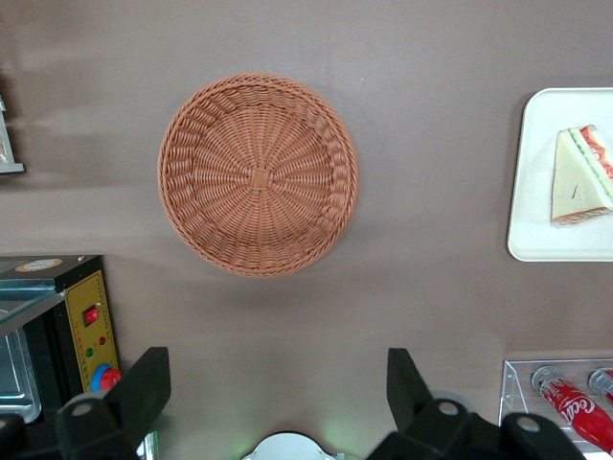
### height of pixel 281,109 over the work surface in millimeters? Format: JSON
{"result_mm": 16}

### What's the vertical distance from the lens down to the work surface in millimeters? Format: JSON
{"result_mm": 594}

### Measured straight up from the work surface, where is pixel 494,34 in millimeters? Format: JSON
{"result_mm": 0}

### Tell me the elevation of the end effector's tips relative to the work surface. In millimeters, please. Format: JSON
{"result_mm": 449}

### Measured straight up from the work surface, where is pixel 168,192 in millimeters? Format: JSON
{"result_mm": 49}

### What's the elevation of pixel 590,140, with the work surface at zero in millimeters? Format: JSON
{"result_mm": 24}

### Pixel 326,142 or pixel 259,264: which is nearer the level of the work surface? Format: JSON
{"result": "pixel 326,142"}

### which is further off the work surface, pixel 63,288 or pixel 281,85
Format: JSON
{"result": "pixel 63,288"}

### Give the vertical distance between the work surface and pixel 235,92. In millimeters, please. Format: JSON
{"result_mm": 42}

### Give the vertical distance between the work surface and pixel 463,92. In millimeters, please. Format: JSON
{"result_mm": 0}

